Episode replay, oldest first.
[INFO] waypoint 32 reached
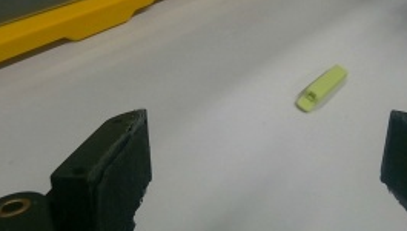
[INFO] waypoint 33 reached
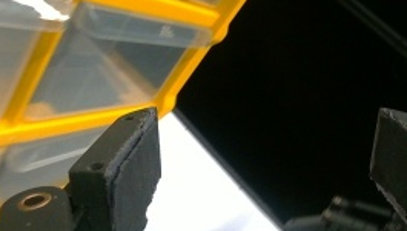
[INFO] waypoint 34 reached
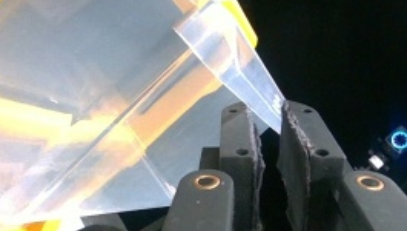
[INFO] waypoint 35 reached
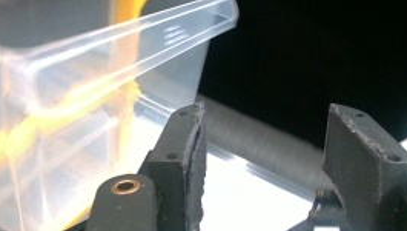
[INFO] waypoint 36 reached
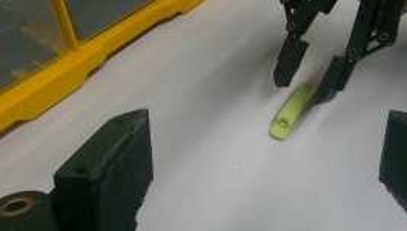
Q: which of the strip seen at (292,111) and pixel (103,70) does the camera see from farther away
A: pixel (103,70)
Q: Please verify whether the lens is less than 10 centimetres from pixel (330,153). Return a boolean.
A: false
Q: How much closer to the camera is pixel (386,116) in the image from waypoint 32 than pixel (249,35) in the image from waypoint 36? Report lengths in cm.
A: 7.9 centimetres
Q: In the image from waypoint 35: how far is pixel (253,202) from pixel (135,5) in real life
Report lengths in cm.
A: ~33.2 centimetres
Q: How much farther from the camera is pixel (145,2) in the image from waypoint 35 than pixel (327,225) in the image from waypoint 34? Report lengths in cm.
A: 11.8 centimetres
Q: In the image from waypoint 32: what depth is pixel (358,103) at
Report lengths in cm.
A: ~27.4 centimetres
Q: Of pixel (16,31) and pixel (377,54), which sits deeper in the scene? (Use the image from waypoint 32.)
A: pixel (377,54)
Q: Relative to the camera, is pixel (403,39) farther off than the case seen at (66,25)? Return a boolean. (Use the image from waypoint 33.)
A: true
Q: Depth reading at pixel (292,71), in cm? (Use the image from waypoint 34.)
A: ~124.7 centimetres
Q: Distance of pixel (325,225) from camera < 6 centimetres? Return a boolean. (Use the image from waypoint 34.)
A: false
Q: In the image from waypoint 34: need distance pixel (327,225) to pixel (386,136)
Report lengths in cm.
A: ~114.2 centimetres
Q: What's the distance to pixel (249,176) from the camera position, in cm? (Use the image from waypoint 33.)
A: ~153.6 centimetres
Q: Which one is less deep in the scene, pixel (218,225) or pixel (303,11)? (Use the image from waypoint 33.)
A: pixel (218,225)
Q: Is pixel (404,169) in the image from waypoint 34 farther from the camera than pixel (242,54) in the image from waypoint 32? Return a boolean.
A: true
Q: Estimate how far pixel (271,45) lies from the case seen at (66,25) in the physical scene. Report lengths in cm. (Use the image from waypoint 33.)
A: ~128.8 centimetres
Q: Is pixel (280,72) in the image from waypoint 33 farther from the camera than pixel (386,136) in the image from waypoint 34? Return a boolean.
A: true
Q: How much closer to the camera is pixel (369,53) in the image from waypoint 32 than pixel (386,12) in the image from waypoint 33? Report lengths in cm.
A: 77.7 centimetres
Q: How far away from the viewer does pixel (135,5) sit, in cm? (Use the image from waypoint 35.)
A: ~19.9 centimetres
